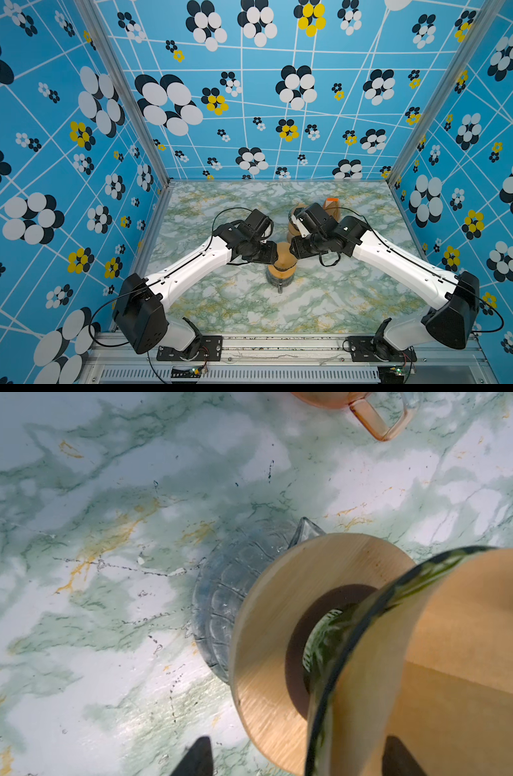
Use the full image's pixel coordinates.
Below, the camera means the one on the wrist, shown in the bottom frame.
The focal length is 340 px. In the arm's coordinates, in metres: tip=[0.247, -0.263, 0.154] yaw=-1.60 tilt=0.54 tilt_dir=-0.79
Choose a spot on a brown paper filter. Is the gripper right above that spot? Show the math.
Brown paper filter: at (496, 672)
Going straight down, the gripper lands at: (254, 694)
Gap right in the image ≈ 0.078 m
Gap up in the image ≈ 0.010 m
Image right, in the arm's axes = (cos(yaw), sin(yaw)) = (cos(-1.60), sin(-1.60)) = (-0.029, -1.000)
Image up, in the arm's axes = (-sin(yaw), cos(yaw)) = (1.000, -0.029)
Move = gap right × image right + gap up × image up = 0.078 × (-0.029, -1.000) + 0.010 × (1.000, -0.029) = (0.008, -0.078) m
Goal = tip + move = (0.247, -0.263) + (0.008, -0.078) = (0.255, -0.341) m
Length of the move = √(0.008² + (-0.078)²) = 0.078 m
Lined up (within 0.02 m)? 0.078 ≥ 0.02, so no
